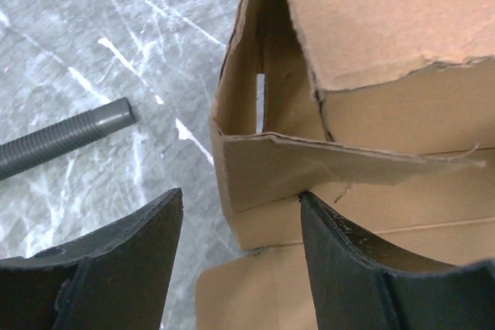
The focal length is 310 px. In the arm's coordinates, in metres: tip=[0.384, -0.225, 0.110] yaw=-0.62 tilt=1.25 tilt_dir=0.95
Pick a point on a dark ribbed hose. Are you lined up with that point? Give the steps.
Dark ribbed hose: pixel (5, 160)
Where the gripper would land if lowered straight down: (245, 225)
Gap right in the picture ≈ -0.181 m
Gap up in the picture ≈ 0.042 m
Picture right, in the arm's axes = (cos(yaw), sin(yaw)) = (cos(-0.62), sin(-0.62)) = (0.814, -0.581)
Picture up, in the arm's axes = (-sin(yaw), cos(yaw)) = (0.581, 0.814)
Move = gap right × picture right + gap up × picture up = -0.181 × (0.814, -0.581) + 0.042 × (0.581, 0.814) = (-0.123, 0.139) m
Goal = tip + move = (0.384, -0.225) + (-0.123, 0.139) = (0.261, -0.086) m
Distance to move = √((-0.123)² + 0.139²) = 0.186 m
Lined up (within 0.02 m)? 0.186 ≥ 0.02, so no
